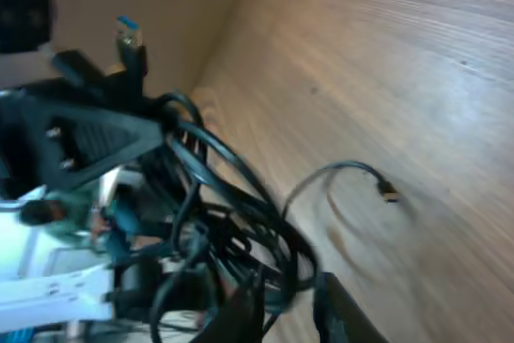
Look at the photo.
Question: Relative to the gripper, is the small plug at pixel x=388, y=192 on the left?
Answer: no

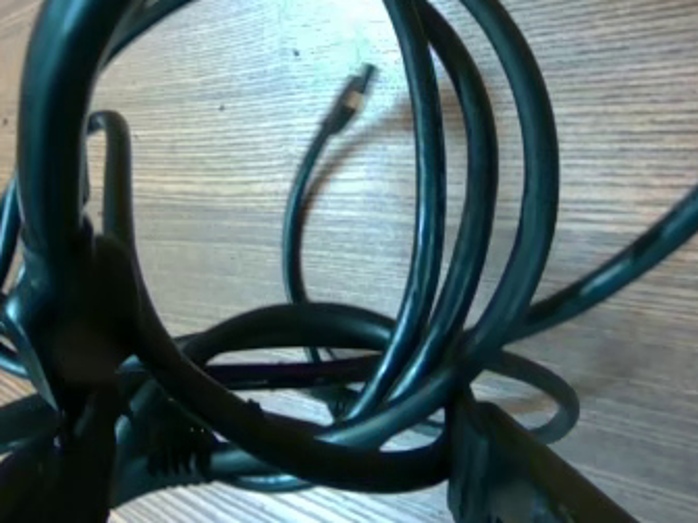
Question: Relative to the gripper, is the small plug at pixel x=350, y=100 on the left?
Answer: no

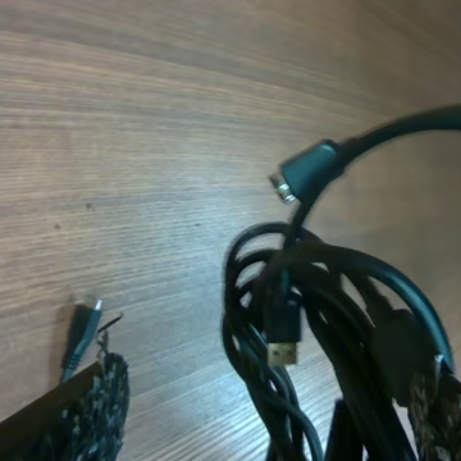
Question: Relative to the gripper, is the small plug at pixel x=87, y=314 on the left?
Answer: yes

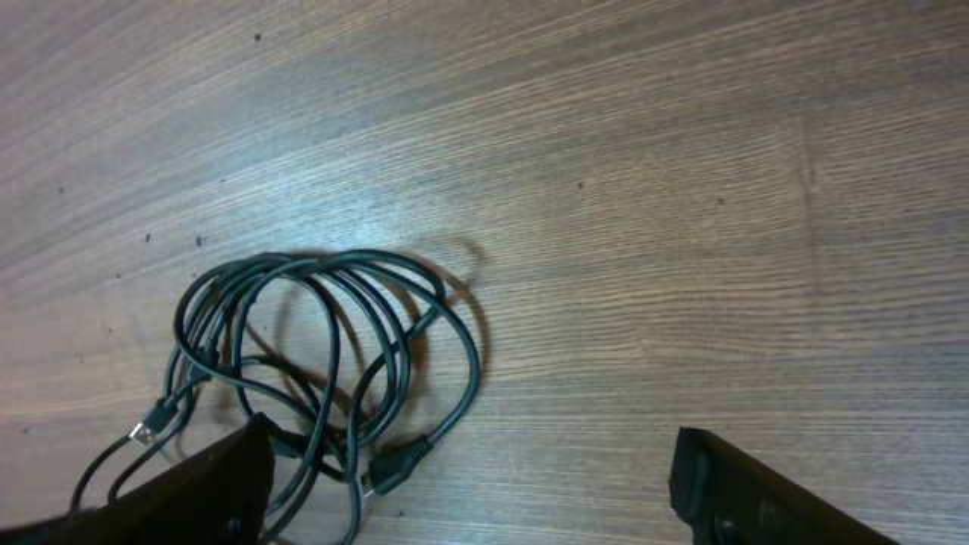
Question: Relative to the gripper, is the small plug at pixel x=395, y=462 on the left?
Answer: yes

